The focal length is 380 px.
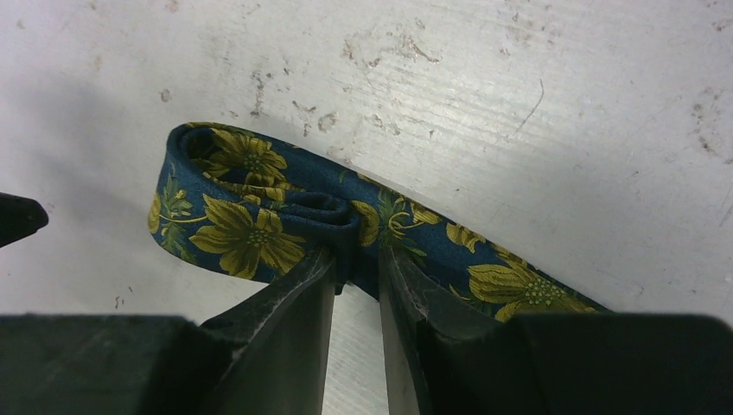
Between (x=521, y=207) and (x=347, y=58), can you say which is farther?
(x=347, y=58)

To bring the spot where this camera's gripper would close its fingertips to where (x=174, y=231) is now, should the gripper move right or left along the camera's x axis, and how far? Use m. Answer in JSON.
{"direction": "left", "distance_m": 0.068}

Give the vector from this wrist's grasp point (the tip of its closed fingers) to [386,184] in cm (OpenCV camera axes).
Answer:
(1.3, -2.8, 1.0)

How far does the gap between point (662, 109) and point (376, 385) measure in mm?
153

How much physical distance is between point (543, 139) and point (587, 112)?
0.054 ft

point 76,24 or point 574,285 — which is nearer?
point 574,285

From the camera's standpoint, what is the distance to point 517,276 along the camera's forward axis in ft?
0.430

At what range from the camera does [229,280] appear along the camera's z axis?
196mm

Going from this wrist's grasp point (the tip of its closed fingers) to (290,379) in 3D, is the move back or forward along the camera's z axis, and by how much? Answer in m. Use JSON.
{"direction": "back", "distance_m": 0.080}

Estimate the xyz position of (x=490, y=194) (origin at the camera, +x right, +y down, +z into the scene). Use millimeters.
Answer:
(49, -5, 144)

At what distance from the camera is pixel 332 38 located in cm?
16.3

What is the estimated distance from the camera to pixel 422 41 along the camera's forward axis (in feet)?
0.489

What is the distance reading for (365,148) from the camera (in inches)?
6.36

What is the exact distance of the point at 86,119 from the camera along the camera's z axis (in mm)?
227

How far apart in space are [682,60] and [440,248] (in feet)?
0.325

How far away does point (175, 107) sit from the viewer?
7.86 inches

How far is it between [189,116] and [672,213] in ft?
0.700

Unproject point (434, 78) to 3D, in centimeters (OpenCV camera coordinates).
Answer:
(2.8, -5.1, 14.8)

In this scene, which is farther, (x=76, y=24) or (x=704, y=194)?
(x=76, y=24)

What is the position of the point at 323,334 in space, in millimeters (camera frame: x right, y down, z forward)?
(-13, 40, 117)

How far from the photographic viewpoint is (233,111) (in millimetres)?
186

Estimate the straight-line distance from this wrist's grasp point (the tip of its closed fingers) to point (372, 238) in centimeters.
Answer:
0.9

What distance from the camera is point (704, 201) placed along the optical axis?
120 millimetres

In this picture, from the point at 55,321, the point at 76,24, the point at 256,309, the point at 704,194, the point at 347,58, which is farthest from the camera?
the point at 76,24

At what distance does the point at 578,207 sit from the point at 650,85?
0.046 m

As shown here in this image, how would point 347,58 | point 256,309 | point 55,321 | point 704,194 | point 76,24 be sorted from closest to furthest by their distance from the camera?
point 55,321 → point 256,309 → point 704,194 → point 347,58 → point 76,24

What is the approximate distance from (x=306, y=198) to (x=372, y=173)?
3.1 centimetres
